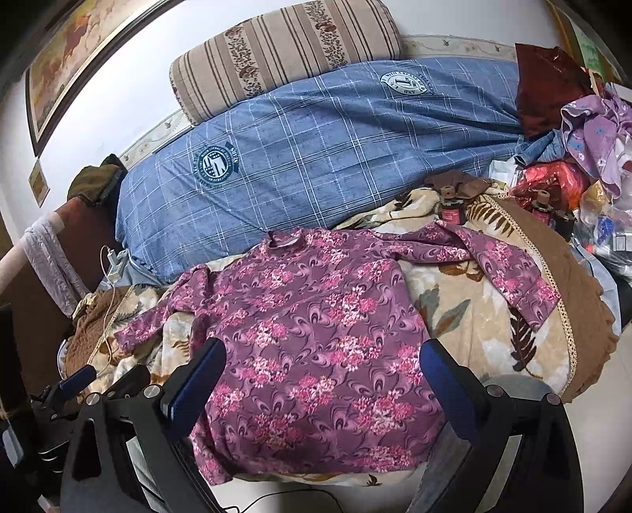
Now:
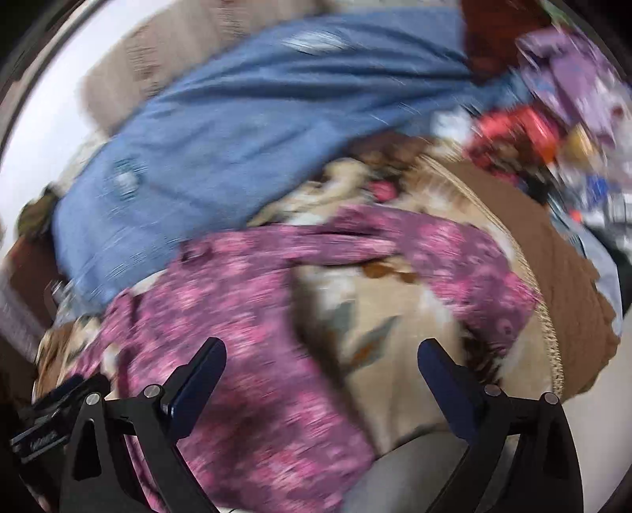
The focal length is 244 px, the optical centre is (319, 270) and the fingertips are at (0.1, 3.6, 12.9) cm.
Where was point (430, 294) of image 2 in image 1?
[491, 286]
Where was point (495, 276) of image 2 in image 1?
[531, 279]
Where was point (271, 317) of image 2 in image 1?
[381, 292]
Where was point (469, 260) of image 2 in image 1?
[515, 267]
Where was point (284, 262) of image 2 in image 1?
[389, 254]
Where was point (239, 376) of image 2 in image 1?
[345, 338]
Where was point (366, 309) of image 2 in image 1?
[446, 295]
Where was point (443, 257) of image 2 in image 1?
[499, 263]
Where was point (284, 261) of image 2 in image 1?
[388, 253]
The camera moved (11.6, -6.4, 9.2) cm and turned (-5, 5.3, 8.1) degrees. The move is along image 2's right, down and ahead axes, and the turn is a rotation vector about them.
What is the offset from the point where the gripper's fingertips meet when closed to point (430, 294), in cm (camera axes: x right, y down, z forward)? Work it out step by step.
In image 1: (491, 286)
Lens distortion: large, but it mostly cancels out here
With the camera's turn undone = (491, 286) rotated by (5, -5.3, -8.1) degrees = (459, 243)
Parallax in y = 243 − 294 = -51 px
Pixels from centre = 243 − 270 = -27 px
Depth = (focal length × move down − pixels from centre × move ahead) / parallax = (244 × (-6.4) − (-27) × 9.2) / (-51) = (-1561.6 − (-248.4)) / (-51) = -1313.2 / (-51) = 25.7 cm
Right of the camera ≈ 12.6 cm
Down from the camera ≈ 2.8 cm
Offset = (right, down, depth) − fingertips = (12.6, 2.8, 25.7) − (0.1, 3.6, 12.9) = (12.5, -0.8, 12.8) cm
Would the fingertips close on that exact spot? no
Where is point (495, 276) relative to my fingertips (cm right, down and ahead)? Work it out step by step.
In image 1: (531, 279)
Lens distortion: too large to triangulate
Depth ≈ 22.1 cm
Right of the camera ≈ 19.6 cm
Down from the camera ≈ 0.7 cm
Offset = (right, down, depth) − fingertips = (19.6, 0.7, 22.1) − (0.1, 3.6, 12.9) = (19.5, -2.9, 9.2) cm
Would the fingertips close on that exact spot? no
